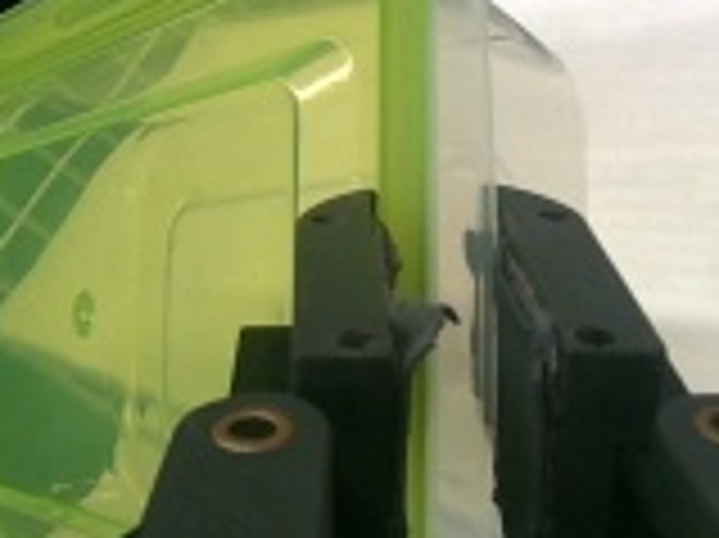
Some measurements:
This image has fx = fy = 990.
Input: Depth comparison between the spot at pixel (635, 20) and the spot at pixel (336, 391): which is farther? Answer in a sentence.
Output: I think the spot at pixel (635, 20).
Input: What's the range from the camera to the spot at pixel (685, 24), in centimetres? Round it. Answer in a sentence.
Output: The spot at pixel (685, 24) sits about 23 centimeters away.
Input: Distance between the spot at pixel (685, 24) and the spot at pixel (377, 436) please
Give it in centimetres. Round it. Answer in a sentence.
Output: The distance is about 18 centimeters.
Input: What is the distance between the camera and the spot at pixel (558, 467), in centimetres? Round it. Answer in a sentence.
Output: It's about 8 centimeters away.
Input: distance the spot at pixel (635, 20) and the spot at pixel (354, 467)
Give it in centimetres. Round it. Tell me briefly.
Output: About 19 centimeters, straight-line.
